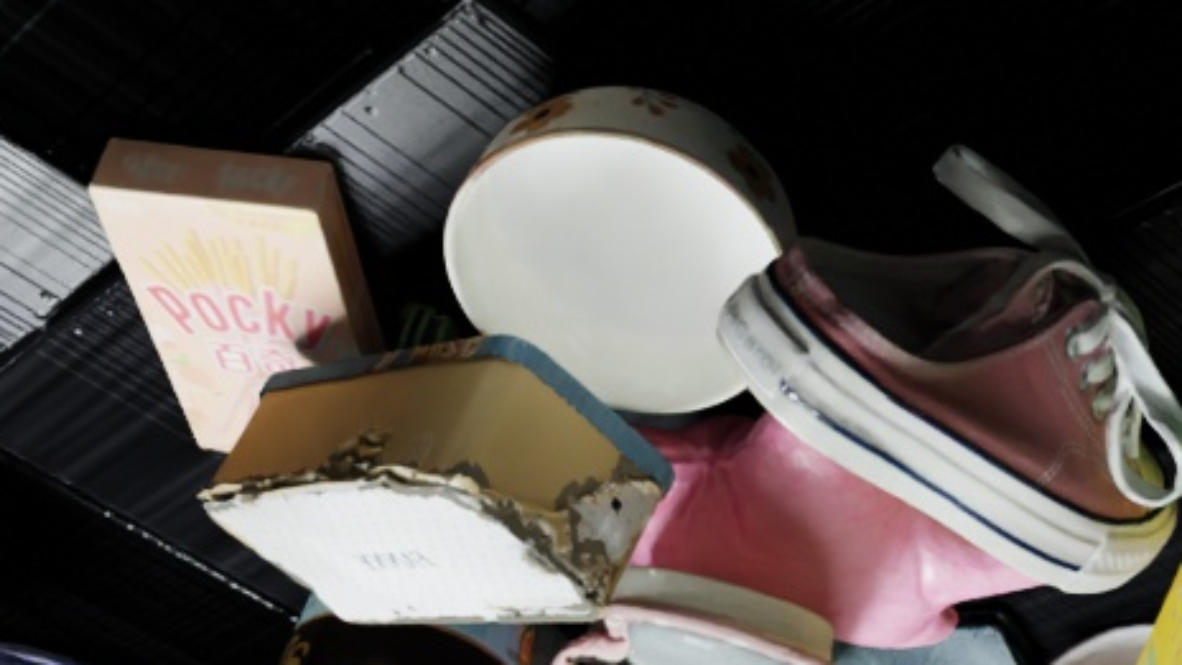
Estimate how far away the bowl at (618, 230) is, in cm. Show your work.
Opposite edges: (442, 237), (796, 237)
Real size ≈ 11.4 cm
Size in the image = 796 - 442 = 354 px
Focal length ≈ 2340 px
Depth = focal length · real size / size in the image = 2340 · 11.4 / 354 = 75.4 cm
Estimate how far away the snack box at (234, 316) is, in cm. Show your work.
Opposite edges: (112, 141), (240, 436)
Real size ≈ 12.0 cm
Size in the image = √((240 - 112)² + (436 - 141)²) = 322 px
Depth = focal length · real size / size in the image = 2340 · 12.0 / 322 = 87.2 cm
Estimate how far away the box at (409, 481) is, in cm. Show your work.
Opposite edges: (204, 490), (668, 490)
Real size ≈ 16.1 cm
Size in the image = 668 - 204 = 464 px
Depth = focal length · real size / size in the image = 2340 · 16.1 / 464 = 81.2 cm
